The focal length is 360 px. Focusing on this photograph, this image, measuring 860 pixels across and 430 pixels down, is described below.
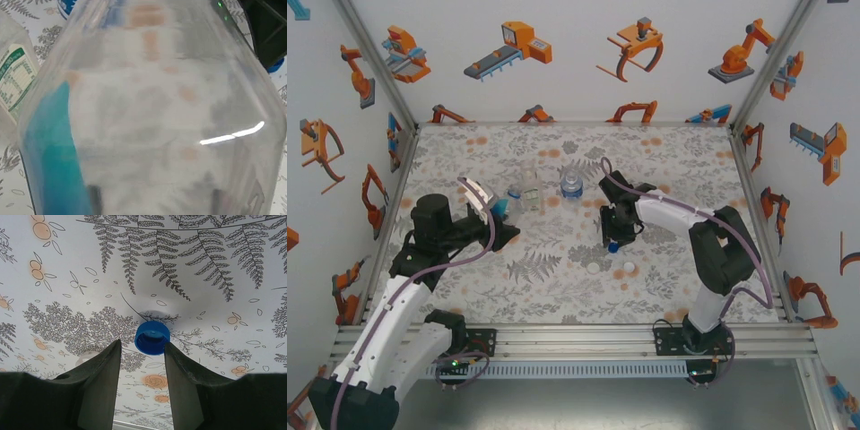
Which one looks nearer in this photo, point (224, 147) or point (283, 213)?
point (224, 147)

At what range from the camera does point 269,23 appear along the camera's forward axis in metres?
0.35

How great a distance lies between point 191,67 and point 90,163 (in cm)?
2.6

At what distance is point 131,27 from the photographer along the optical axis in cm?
7.2

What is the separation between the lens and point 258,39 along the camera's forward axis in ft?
1.19

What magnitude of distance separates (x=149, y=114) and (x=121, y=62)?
0.039 ft

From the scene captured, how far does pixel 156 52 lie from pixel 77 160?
2.5 cm

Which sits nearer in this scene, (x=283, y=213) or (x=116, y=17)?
(x=116, y=17)

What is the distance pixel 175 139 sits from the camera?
0.06 m

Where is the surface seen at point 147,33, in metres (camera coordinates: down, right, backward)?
(-0.014, 0.001, -0.071)

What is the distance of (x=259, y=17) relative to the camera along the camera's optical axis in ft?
1.14

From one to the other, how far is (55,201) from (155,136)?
0.080ft

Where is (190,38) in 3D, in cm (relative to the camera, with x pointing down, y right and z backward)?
(-1.3, 0.9, -7.1)

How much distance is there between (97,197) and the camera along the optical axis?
0.07 meters

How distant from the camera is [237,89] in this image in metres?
0.07

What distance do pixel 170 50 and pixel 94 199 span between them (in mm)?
32

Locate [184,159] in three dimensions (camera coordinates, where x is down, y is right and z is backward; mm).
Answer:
(9, 7, -64)

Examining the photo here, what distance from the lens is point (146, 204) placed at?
6.5 cm

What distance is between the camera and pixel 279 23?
1.116 feet

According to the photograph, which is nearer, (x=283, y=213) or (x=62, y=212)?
(x=62, y=212)
